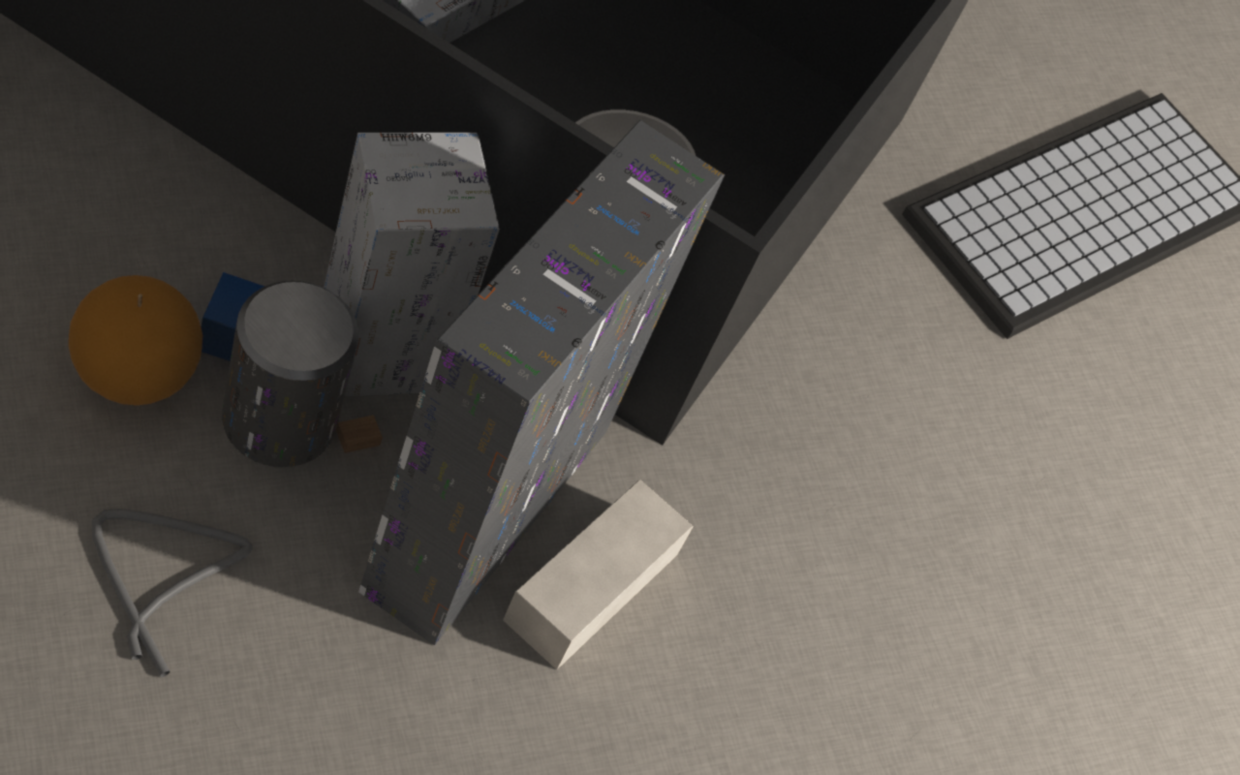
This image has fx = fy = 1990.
### Estimate depth: the box at 410,250. (in meters) No need to be exact. Leave out the unit.
1.2

### In terms of distance to the camera, which is greater: the keyboard at 1079,213 or the block at 597,573?
keyboard

### Is the point at 586,407 farther from the camera than the point at 262,170? (Y/N)
N

